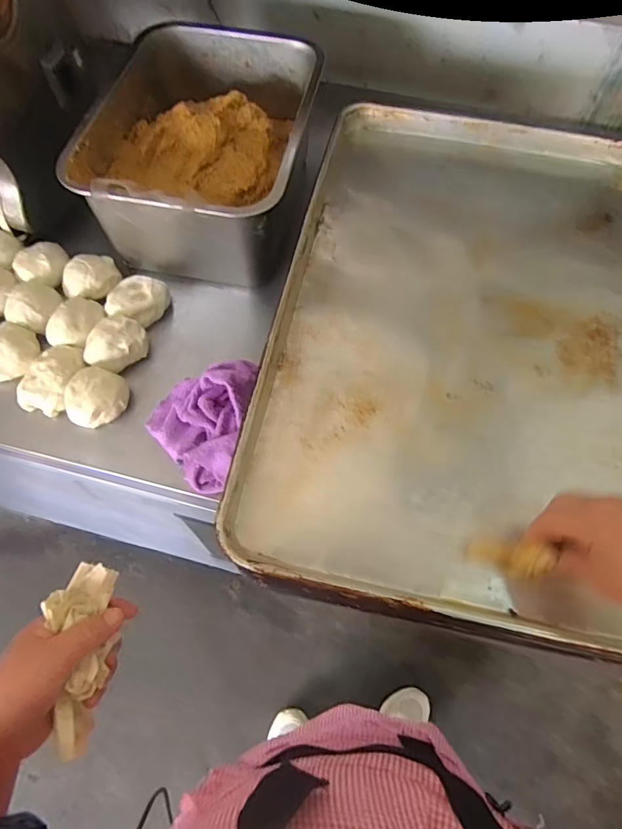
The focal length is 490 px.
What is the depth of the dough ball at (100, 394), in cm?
58.1
